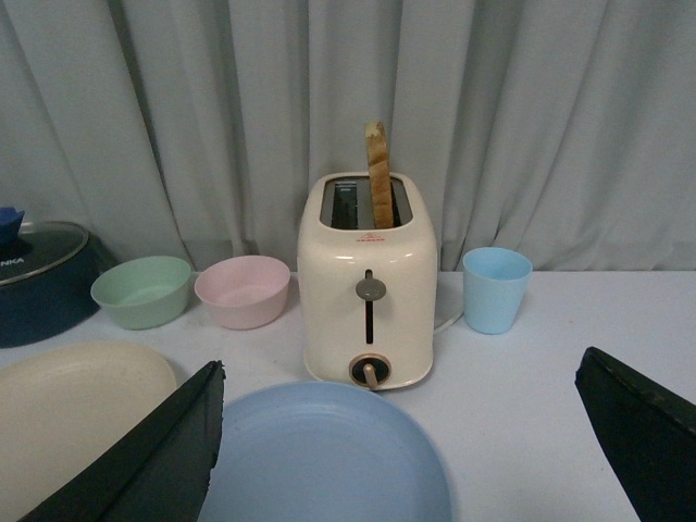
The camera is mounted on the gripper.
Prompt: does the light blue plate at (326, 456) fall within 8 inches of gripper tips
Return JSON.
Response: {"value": false}

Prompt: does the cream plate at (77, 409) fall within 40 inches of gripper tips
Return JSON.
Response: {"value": true}

